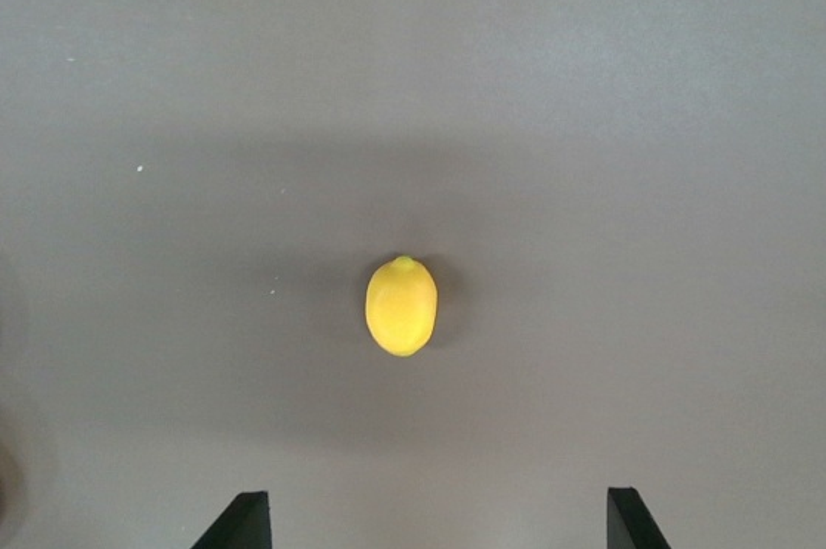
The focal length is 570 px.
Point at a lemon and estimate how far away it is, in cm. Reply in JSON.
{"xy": [402, 289], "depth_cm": 48.7}
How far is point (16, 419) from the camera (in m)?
0.611
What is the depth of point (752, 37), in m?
0.454
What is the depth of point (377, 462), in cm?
60.1
